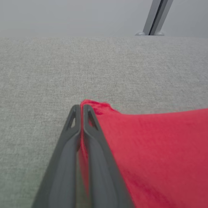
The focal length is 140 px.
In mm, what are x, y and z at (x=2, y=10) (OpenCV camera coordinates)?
(-338, -313, 417)

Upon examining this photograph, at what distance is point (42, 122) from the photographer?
0.123 metres

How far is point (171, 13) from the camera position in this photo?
523mm

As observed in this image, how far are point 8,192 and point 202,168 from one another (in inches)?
5.34

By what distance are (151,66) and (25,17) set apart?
48.6 centimetres

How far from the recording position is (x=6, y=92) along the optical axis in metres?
0.142

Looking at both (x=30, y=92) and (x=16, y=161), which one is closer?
(x=16, y=161)

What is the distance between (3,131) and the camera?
114 mm

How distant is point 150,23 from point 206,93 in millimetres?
495

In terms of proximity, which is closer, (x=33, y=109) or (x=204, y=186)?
(x=204, y=186)

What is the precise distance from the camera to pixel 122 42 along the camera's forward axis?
0.783 ft

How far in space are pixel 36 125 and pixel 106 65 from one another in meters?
0.116

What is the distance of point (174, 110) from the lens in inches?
5.86

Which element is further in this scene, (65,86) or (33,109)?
(65,86)

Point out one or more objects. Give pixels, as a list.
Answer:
- shirt (189,149)

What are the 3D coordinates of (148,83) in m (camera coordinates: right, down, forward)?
(0.051, -0.024, 0.172)

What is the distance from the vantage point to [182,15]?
20.92 inches

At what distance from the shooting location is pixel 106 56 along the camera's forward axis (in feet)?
0.669
